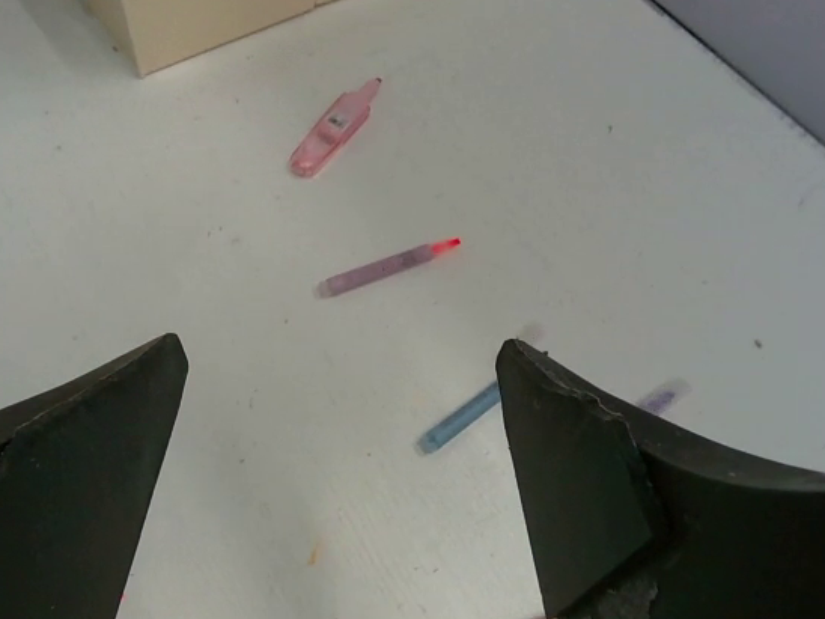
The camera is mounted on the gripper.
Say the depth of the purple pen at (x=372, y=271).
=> 39.1 centimetres
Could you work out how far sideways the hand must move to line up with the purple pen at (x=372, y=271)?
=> Right by 1.0 centimetres
